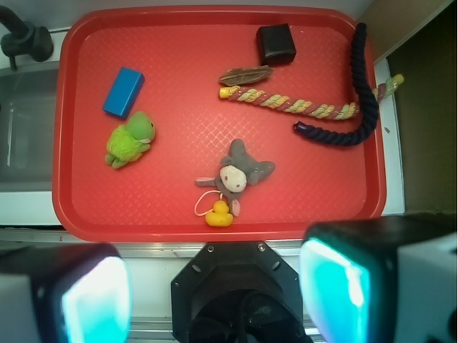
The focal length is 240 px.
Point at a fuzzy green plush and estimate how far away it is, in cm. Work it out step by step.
Pixel: (129, 141)
Edges: (106, 161), (152, 122)
Size in the image = sqrt((152 - 106)^2 + (161 - 122)^2) = 60 px
Real size ≈ 7.5 cm
Distance = focal length * real size / size in the image = 240 * 7.5 / 60 = 30.0 cm
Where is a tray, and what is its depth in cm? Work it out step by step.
Pixel: (182, 46)
Edges: (56, 123), (358, 123)
Size in the image = 358 - 56 = 302 px
Real size ≈ 39.5 cm
Distance = focal length * real size / size in the image = 240 * 39.5 / 302 = 31.4 cm
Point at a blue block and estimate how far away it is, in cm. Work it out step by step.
Pixel: (129, 81)
Edges: (113, 114), (134, 70)
Size in the image = sqrt((134 - 113)^2 + (114 - 70)^2) = 49 px
Real size ≈ 6.2 cm
Distance = focal length * real size / size in the image = 240 * 6.2 / 49 = 30.4 cm
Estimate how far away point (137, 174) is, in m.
0.296
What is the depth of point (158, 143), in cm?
29.9
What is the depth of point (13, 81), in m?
0.310
